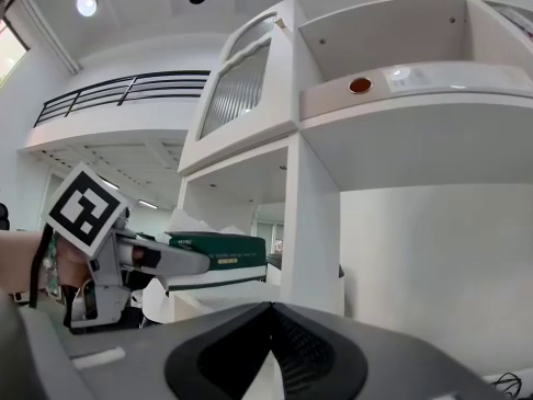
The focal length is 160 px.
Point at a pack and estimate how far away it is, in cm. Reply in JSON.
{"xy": [213, 251], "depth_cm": 20.9}
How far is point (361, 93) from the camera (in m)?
0.15
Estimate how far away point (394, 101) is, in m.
0.13
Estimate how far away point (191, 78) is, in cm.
192.6
